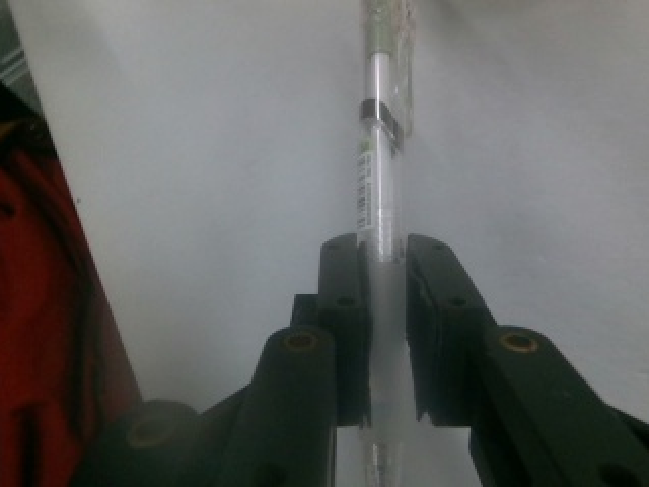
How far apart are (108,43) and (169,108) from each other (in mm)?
54

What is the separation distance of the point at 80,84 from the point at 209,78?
68 mm

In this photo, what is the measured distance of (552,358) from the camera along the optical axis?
0.214 ft

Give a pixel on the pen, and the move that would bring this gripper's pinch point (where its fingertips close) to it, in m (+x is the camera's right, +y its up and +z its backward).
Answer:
[380, 203], offset (-0.002, 0.016, 0.025)

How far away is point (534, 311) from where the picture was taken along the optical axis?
13.9 centimetres

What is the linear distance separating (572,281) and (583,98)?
0.214 feet

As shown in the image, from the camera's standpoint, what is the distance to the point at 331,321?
76mm

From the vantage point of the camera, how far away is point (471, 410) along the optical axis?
7.2cm

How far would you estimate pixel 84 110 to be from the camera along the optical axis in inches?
8.13

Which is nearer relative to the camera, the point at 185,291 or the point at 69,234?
the point at 185,291

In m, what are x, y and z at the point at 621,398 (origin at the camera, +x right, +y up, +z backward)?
(0.089, -0.046, -0.127)

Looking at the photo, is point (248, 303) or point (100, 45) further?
point (100, 45)

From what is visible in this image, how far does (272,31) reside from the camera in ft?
0.624

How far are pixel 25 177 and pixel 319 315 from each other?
1.086 feet

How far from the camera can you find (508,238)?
146 millimetres

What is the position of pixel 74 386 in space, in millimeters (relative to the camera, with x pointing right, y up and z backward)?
(-136, -78, -243)

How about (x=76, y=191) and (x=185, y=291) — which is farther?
(x=76, y=191)

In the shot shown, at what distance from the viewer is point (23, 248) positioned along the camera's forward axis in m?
0.276
